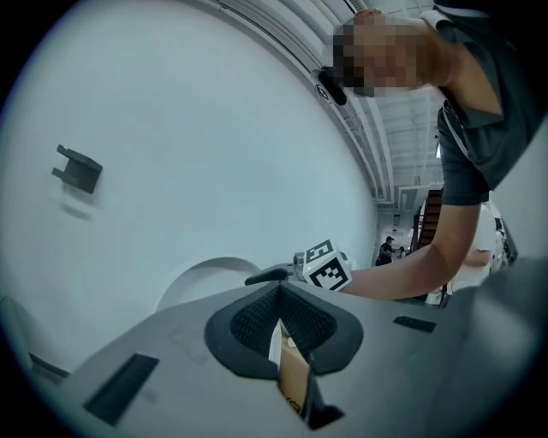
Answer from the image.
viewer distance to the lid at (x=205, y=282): 10.4 in
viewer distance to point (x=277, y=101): 27.9 in
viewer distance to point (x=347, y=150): 61.4 in
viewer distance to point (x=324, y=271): 7.4 in
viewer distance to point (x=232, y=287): 12.3 in
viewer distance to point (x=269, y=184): 26.6 in
